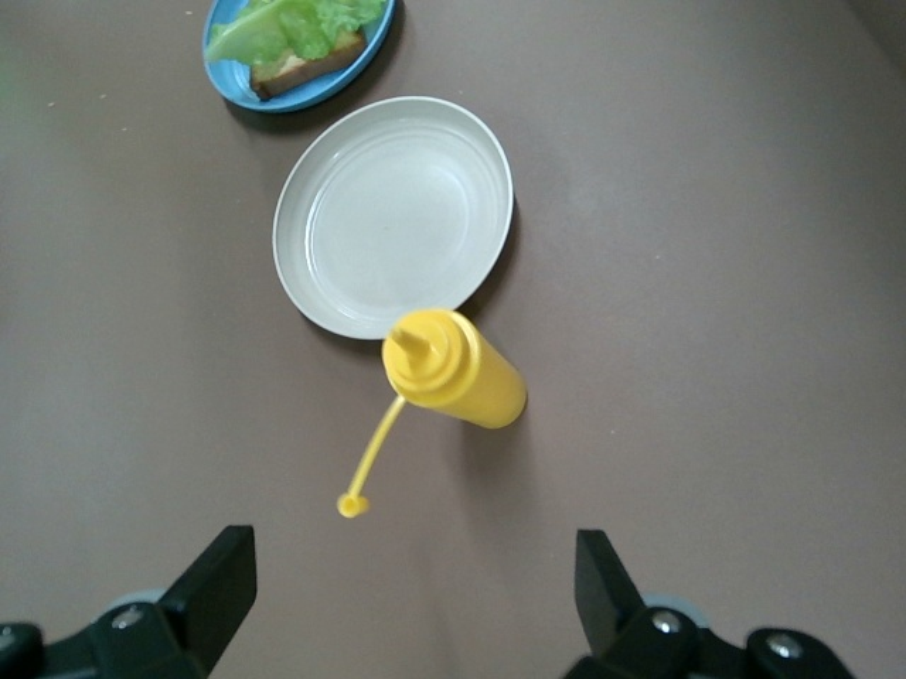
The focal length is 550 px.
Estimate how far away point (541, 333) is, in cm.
38.6
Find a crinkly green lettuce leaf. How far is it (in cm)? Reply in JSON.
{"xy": [269, 27], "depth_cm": 47.1}
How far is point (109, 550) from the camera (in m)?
0.46
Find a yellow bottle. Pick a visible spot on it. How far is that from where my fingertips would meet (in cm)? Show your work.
Where the fingertips would meet: pixel (420, 541), depth: about 16.4 cm
Yellow bottle: pixel (442, 367), depth: about 24.0 cm
Ahead = object depth - fingertip depth = 24.0 - 16.4 = 7.6 cm
Right of the fingertips: about 0.5 cm
Down from the fingertips: about -4.9 cm
Distance = sqrt(ahead^2 + right^2 + down^2) = sqrt(7.6^2 + 0.5^2 + (-4.9)^2) = 9.1 cm
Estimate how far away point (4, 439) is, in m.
0.52
